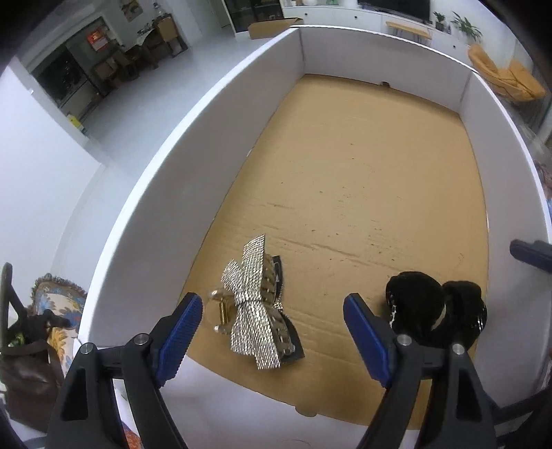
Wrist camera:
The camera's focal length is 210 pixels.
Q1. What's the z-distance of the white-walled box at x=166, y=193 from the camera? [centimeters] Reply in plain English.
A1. The camera is separated from the white-walled box at x=166, y=193 by 14.1 centimeters.

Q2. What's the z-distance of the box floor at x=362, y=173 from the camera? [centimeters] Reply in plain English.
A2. The camera is separated from the box floor at x=362, y=173 by 20.2 centimeters.

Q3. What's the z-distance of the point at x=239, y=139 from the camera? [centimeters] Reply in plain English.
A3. The camera is separated from the point at x=239, y=139 by 20.8 centimeters.

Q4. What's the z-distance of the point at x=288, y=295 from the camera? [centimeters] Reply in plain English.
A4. The camera is separated from the point at x=288, y=295 by 17.4 centimeters.

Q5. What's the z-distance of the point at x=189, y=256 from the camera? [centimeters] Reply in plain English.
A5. The camera is separated from the point at x=189, y=256 by 19.0 centimeters.

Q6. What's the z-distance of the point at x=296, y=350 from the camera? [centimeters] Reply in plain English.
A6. The camera is separated from the point at x=296, y=350 by 14.6 centimeters.

